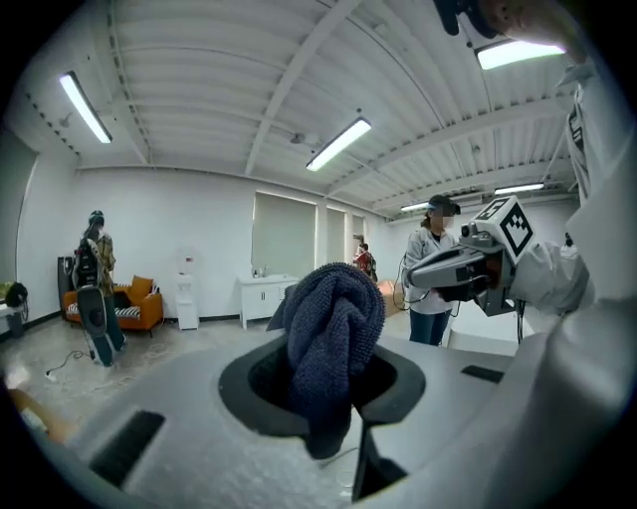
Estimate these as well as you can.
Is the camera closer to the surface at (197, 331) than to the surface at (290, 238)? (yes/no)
Yes.
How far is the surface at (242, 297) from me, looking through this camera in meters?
2.11 m.
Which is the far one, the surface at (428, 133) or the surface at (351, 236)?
The surface at (351, 236).
